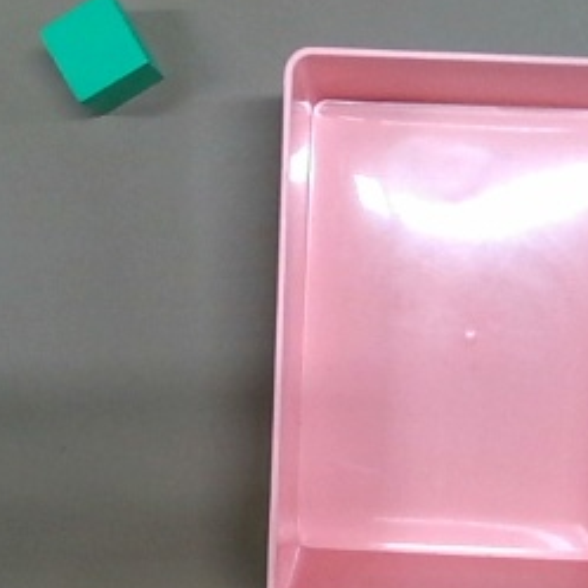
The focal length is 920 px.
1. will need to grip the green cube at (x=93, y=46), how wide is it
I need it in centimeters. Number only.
4.9
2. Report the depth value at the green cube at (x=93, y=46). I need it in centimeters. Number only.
53.9
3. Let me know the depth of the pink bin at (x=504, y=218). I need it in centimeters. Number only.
59.2
